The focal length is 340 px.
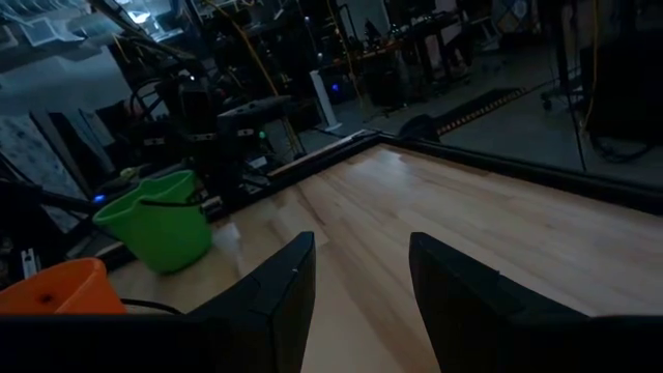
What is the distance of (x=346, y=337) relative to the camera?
1.002ft

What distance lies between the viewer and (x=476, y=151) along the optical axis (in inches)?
21.09

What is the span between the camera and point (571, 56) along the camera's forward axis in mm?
2811

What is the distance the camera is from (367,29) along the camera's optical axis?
536.9cm

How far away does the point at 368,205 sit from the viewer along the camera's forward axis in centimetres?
53.2

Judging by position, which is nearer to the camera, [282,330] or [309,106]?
[282,330]

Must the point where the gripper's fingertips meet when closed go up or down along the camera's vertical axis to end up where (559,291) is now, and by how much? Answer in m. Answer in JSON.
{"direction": "down", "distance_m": 0.065}

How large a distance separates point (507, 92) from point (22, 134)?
579.3cm

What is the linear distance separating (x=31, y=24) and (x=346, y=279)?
6.161m

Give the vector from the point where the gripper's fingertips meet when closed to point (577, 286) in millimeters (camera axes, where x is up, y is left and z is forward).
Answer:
(-60, -186, 158)

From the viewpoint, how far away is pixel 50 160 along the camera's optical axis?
429.9 centimetres

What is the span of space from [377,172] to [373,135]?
21.5cm

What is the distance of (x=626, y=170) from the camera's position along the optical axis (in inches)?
69.24

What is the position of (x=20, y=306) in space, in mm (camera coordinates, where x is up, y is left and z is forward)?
(-121, 323, 342)

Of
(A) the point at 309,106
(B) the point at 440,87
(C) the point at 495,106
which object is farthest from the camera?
(A) the point at 309,106

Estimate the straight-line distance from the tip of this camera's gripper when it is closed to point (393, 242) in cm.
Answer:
31.7

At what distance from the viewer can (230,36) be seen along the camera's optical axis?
1.430 metres

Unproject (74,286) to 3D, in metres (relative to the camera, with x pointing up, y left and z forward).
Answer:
(-0.103, 0.274, 0.350)

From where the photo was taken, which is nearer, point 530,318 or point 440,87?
point 530,318

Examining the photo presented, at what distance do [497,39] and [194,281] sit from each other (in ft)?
21.346

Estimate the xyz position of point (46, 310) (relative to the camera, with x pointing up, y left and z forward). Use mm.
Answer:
(-128, 302, 348)

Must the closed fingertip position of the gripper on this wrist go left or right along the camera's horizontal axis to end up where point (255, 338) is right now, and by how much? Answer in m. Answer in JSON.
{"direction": "left", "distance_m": 0.022}

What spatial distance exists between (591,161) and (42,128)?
5974 millimetres

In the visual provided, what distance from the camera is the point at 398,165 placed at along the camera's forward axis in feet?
2.111

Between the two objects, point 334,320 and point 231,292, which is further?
point 334,320

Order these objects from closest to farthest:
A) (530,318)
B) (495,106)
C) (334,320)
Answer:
1. (530,318)
2. (334,320)
3. (495,106)

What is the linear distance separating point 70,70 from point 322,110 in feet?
12.090
